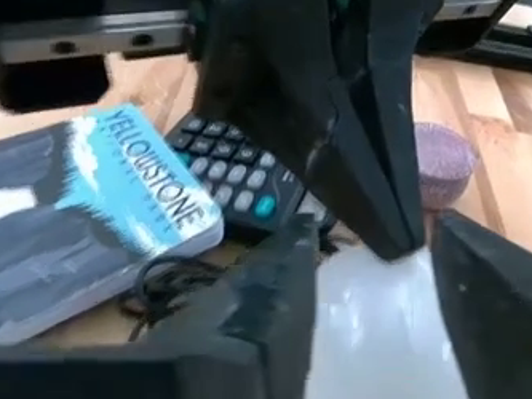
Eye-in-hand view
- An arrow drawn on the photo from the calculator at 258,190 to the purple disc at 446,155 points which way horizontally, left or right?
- Right
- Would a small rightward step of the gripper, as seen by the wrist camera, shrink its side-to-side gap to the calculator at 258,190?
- No
